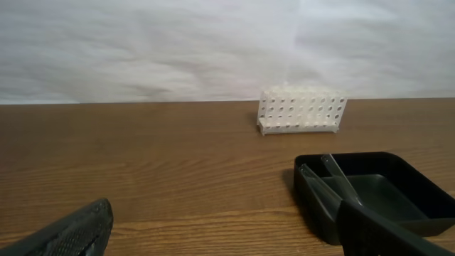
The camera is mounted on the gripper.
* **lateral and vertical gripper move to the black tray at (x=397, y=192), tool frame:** 26.2 cm right / 17.7 cm down
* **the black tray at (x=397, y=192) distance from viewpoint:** 36.1 cm
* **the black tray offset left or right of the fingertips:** 26.2 cm right
